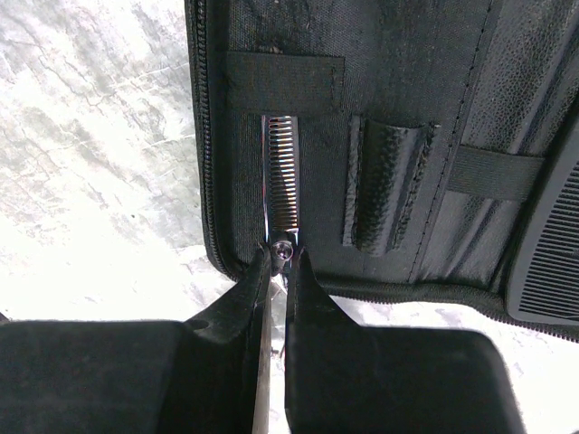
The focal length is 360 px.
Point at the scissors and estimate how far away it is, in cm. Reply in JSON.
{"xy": [282, 171], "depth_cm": 13.3}
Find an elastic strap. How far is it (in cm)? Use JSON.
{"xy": [285, 82], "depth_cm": 11.5}
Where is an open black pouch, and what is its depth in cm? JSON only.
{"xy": [408, 72], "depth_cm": 11.1}
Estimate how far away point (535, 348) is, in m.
0.188
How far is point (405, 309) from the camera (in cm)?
17.5
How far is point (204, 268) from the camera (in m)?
0.164
